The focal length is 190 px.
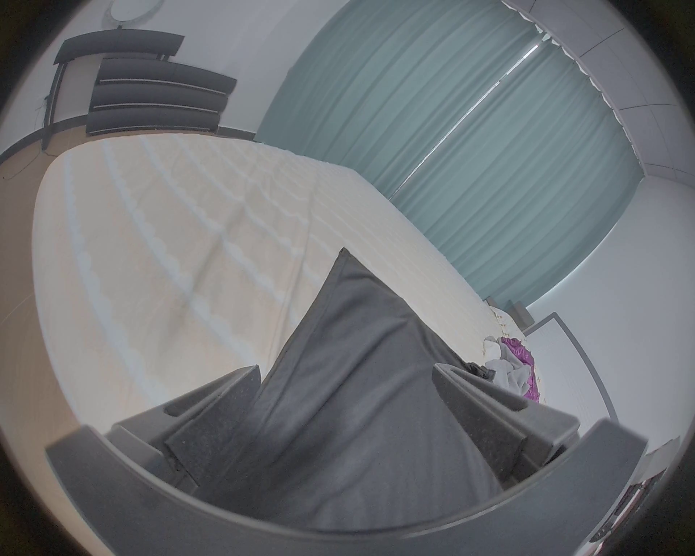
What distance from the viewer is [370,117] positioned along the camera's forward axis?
1.266 metres

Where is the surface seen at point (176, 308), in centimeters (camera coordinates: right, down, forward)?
(-15.2, 2.7, 13.0)

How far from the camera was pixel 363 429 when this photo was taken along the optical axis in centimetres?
16.1

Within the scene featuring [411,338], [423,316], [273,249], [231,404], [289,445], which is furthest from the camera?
[423,316]

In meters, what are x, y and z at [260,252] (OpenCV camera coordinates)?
(-0.116, -0.034, 0.236)

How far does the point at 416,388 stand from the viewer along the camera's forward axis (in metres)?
0.243

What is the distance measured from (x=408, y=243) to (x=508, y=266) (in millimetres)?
1318

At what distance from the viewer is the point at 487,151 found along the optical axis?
1050mm

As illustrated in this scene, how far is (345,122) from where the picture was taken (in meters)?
1.351

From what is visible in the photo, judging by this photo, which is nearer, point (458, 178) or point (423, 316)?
point (423, 316)

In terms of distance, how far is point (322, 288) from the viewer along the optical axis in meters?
0.258

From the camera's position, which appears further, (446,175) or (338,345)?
(446,175)

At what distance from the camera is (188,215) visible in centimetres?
19.1

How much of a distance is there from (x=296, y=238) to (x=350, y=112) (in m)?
1.697

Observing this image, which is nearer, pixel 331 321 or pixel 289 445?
pixel 289 445

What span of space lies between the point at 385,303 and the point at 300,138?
1.931 metres

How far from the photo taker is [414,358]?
0.282 meters

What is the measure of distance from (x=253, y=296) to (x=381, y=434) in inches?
8.15

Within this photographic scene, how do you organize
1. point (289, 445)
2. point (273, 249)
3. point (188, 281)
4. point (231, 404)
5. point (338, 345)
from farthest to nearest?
point (273, 249) → point (338, 345) → point (188, 281) → point (289, 445) → point (231, 404)

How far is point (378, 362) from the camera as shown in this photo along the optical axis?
9.14 inches

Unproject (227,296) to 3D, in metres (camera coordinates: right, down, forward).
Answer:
(-0.123, 0.019, 0.172)

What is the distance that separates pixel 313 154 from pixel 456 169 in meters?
1.265

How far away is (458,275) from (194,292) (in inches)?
53.18
